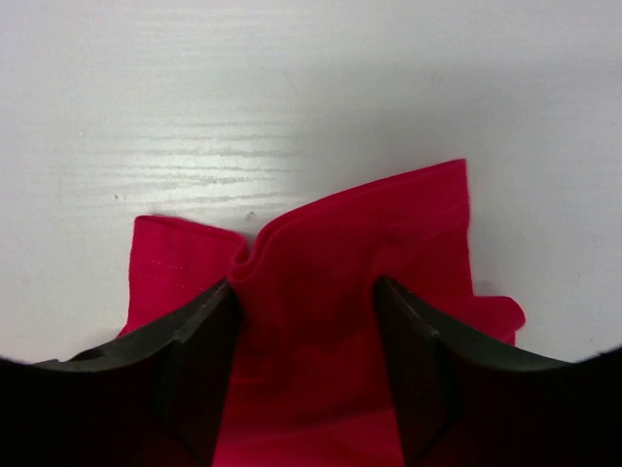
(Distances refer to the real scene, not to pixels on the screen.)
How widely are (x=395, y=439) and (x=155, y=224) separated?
0.392 feet

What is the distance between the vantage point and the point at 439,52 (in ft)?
0.451

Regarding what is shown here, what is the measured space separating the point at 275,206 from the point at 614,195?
13.0 centimetres

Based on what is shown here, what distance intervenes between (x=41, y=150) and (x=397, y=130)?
13.5cm

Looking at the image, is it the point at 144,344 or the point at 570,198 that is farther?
the point at 570,198

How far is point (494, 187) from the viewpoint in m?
0.144

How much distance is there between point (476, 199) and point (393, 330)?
2.48 inches

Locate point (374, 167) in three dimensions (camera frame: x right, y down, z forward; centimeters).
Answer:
(2.5, -2.4, 14.4)

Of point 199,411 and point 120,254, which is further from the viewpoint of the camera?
point 120,254

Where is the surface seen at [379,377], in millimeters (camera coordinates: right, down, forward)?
(26, 53, 138)

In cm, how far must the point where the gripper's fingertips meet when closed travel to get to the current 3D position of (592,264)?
11.2

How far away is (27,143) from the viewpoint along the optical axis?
0.144 m

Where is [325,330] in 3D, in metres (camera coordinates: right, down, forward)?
(0.006, 0.035, 0.138)

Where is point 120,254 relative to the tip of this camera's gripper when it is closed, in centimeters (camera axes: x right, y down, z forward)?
(-7.3, -1.2, 0.1)

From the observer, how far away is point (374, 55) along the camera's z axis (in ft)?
0.452

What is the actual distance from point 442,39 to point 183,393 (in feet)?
0.459

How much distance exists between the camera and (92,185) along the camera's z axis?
0.478 ft

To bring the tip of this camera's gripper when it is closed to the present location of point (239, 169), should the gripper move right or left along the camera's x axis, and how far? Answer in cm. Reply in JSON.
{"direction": "left", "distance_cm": 2.6}

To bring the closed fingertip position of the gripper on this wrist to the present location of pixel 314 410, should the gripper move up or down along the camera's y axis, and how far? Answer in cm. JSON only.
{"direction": "down", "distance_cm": 4.4}

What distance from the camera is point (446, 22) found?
0.136 metres

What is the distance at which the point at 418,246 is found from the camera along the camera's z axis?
0.445ft

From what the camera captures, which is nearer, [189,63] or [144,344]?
[144,344]

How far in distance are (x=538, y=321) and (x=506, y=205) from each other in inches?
1.96

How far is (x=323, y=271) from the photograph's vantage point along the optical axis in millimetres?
134

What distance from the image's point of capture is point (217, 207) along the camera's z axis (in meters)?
0.147
